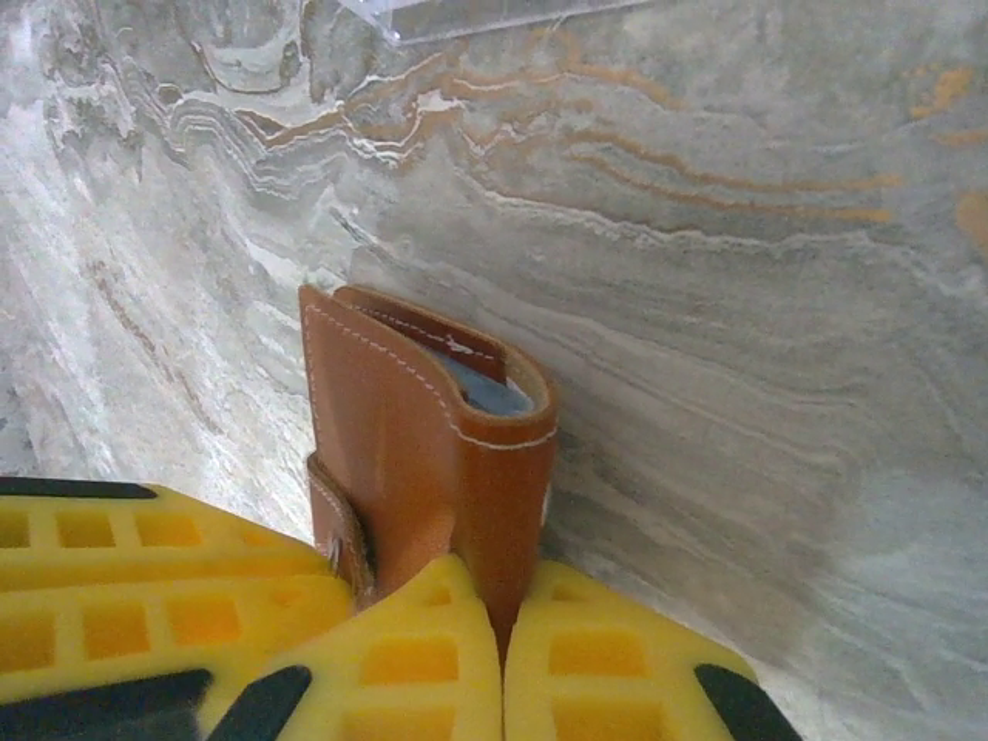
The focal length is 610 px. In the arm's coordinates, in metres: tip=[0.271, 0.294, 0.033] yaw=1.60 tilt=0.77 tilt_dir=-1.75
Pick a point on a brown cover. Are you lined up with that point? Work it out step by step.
Brown cover: pixel (420, 477)
Going straight down, the gripper lands at: (579, 544)
Offset right in the picture ≈ -0.010 m
Offset up in the picture ≈ 0.019 m
Picture right, in the arm's axes = (cos(yaw), sin(yaw)) = (cos(1.60), sin(1.60)) = (-0.029, 1.000)
Picture up, in the arm's axes = (-sin(yaw), cos(yaw)) = (-1.000, -0.029)
Move = offset right × picture right + offset up × picture up = -0.010 × (-0.029, 1.000) + 0.019 × (-1.000, -0.029) = (-0.019, -0.011) m
Goal = tip + move = (0.271, 0.294) + (-0.019, -0.011) = (0.252, 0.283) m
Distance to move = √((-0.019)² + (-0.011)²) = 0.022 m
Lined up (within 0.02 m)? 0.022 ≥ 0.02, so no
